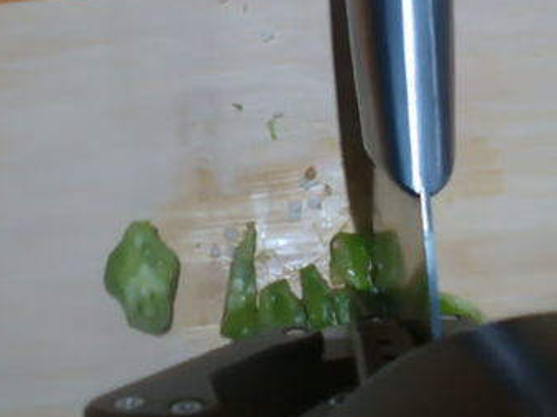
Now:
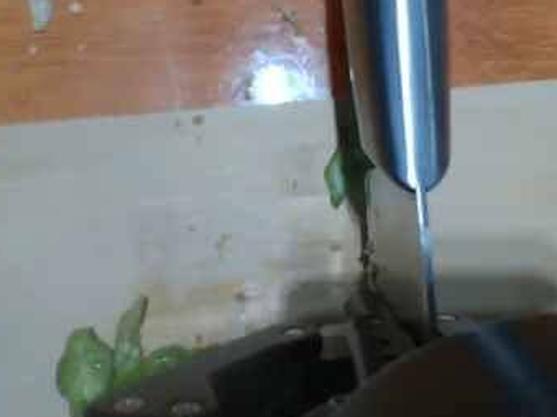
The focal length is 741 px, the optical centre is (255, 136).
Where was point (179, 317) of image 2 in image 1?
[228, 206]
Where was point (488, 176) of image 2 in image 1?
out of view
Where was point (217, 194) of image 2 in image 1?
[267, 68]
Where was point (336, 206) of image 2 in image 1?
hidden
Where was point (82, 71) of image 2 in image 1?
out of view
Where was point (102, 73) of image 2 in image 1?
out of view
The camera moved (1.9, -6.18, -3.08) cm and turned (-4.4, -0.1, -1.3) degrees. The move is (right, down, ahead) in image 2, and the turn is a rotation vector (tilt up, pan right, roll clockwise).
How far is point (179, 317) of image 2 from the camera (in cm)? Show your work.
Match in image 1: (228, 206)
Lens distortion: small
Without the rotation = (228, 206) rotated by (4.4, 0.1, 1.3) degrees = (228, 148)
Shift in y = 148 - 317 = -169 px
Pixels from centre = 148 - 136 = 12 px
Depth = (focal length * move down - pixels from centre * move ahead) / shift = (741 * (-6.18) - 12 * (-3.08)) / (-169) = (-4579.38 - (-36.96)) / (-169) = -4542.42 / (-169) = 26.9 cm
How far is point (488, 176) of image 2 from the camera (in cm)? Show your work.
Match in image 1: out of view, so can't triangulate
Depth by eye ≈ 26.7 cm
